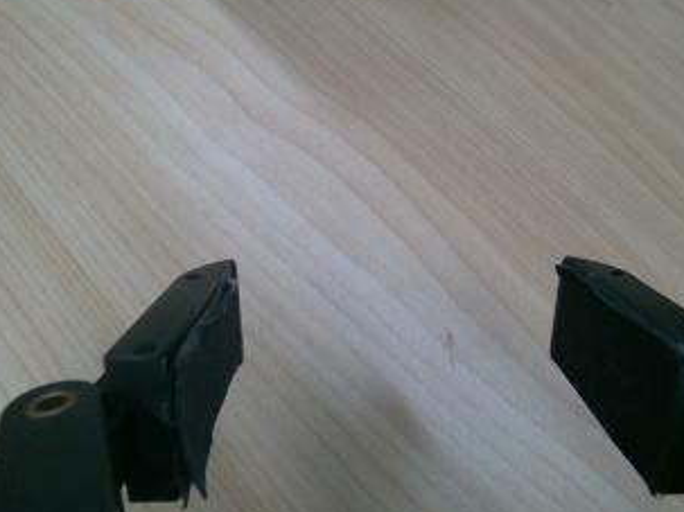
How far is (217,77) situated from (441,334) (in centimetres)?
11.4

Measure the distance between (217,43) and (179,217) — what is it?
0.235 ft

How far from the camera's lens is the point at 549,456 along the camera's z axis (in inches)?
5.43

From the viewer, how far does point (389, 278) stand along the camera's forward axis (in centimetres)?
15.1

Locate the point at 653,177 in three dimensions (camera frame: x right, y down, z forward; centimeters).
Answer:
(12.6, -3.2, 19.3)

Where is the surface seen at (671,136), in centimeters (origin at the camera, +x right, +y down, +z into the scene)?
(14.2, -5.2, 20.6)

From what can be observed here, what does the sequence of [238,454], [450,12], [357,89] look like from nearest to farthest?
[238,454] → [357,89] → [450,12]

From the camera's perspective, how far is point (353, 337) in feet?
0.46

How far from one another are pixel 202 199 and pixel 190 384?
0.09m

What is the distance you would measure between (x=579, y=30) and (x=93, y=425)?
25.1 centimetres

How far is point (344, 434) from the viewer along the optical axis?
13.0 centimetres

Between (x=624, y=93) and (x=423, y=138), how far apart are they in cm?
10.6

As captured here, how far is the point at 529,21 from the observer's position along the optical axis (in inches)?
8.63

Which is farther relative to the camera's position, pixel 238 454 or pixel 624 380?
pixel 238 454

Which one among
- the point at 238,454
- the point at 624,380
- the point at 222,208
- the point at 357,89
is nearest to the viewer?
the point at 624,380

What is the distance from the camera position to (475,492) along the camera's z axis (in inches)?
5.12

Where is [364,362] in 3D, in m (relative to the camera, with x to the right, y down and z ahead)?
(0.006, 0.030, 0.139)

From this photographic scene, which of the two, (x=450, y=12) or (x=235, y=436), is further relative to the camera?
(x=450, y=12)

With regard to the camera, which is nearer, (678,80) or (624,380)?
(624,380)

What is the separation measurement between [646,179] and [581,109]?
39mm

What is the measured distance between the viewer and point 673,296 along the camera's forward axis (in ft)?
0.56

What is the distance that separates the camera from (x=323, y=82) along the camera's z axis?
0.18 meters

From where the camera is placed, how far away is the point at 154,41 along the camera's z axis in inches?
6.73
